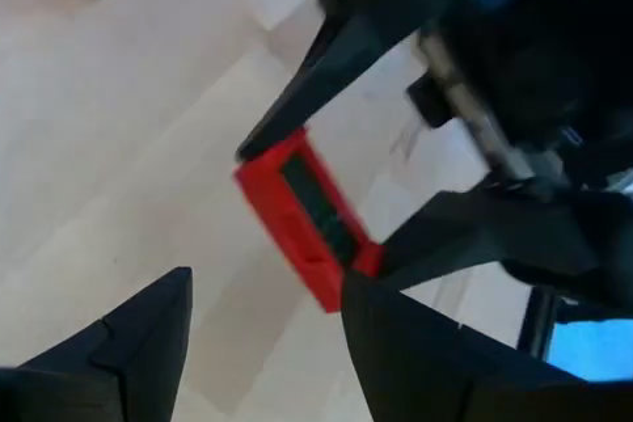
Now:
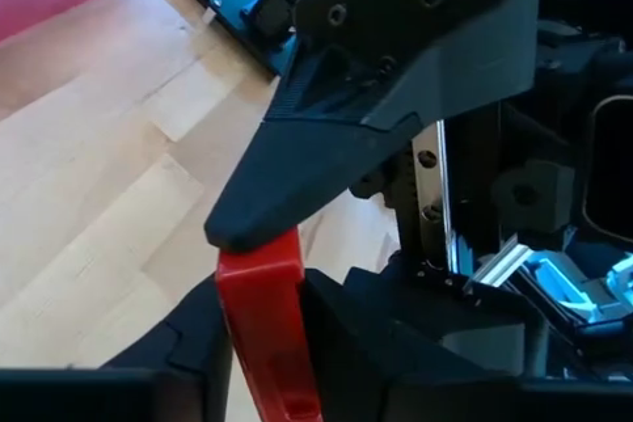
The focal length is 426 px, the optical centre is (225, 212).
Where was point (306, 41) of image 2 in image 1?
moved
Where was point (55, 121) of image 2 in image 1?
[146, 4]
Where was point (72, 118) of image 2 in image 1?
[162, 1]
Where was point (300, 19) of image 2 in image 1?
moved
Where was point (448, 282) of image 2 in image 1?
moved
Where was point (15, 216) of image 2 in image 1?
[110, 99]
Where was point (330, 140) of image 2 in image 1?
moved
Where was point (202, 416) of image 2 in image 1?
on the gripper
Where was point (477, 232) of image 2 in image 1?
moved
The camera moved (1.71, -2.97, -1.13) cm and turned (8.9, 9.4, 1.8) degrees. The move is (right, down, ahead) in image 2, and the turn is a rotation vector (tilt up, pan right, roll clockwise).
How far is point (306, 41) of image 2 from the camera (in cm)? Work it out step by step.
Match in image 1: it moved, so can't triangulate
Depth by eye ≈ 11.8 cm
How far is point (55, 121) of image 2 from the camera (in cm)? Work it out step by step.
Match in image 1: (146, 4)
Lens distortion: small
Corrected for the turn = (146, 4) rotated by (-8.9, -9.4, -1.8) degrees = (72, 77)
Parallax in y = 77 - 121 = -44 px
Pixels from centre = 77 - 212 = -135 px
Depth = (focal length · move down - pixels from centre · move ahead) / parallax = (426 · (-2.97) - (-135) · (-1.13)) / (-44) = (-1265.22 - 152.55) / (-44) = -1417.77 / (-44) = 32.2 cm
